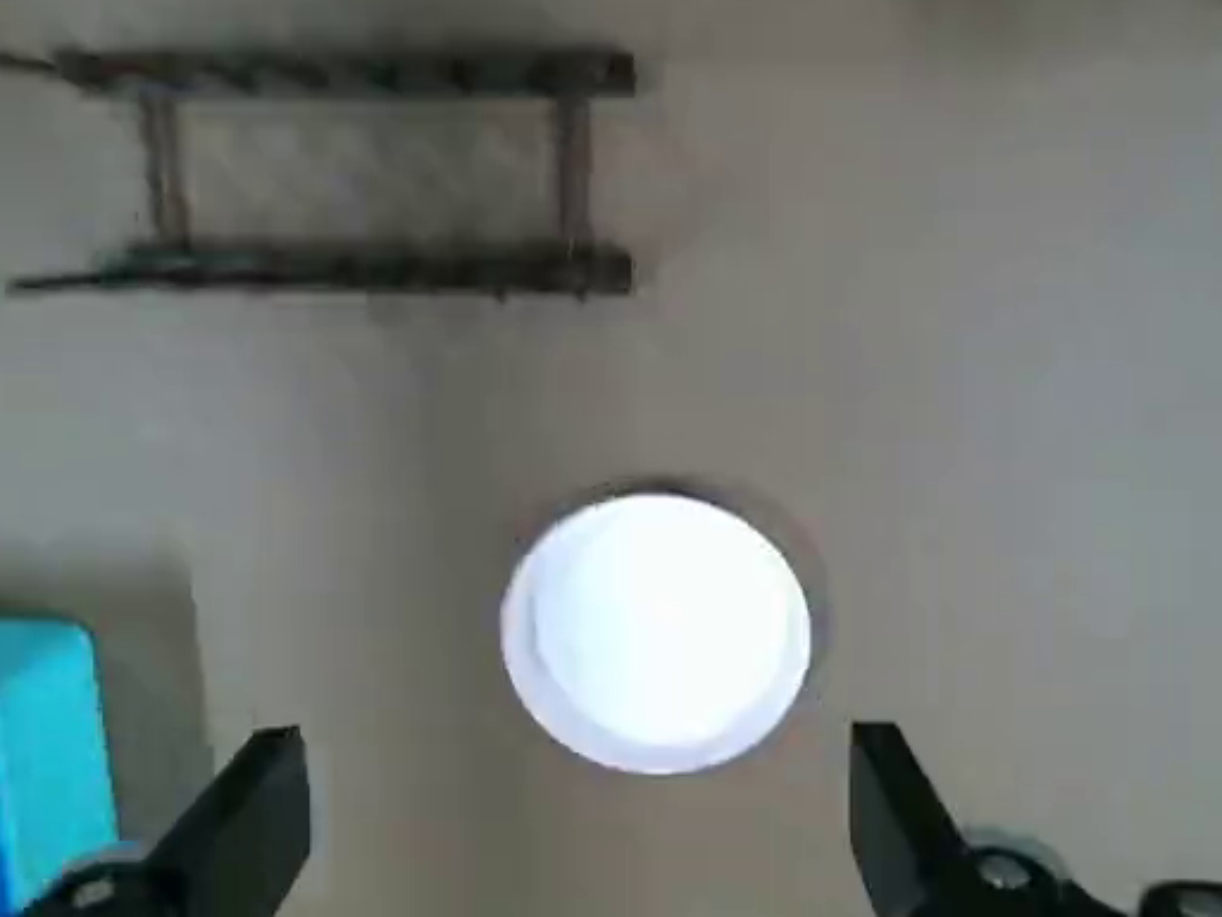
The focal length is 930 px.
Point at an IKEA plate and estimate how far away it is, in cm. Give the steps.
Location: (653, 632)
Opposite edges: (501, 634), (811, 634)
Apparent span = 811 - 501 = 310 px
Real span: about 19.2 cm
Depth = focal length * real span / apparent span = 930 * 19.2 / 310 = 57.6 cm
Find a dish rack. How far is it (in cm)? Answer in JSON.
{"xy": [337, 172], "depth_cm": 52.5}
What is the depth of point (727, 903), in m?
0.621
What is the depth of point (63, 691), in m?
0.567
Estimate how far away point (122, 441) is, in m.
0.569
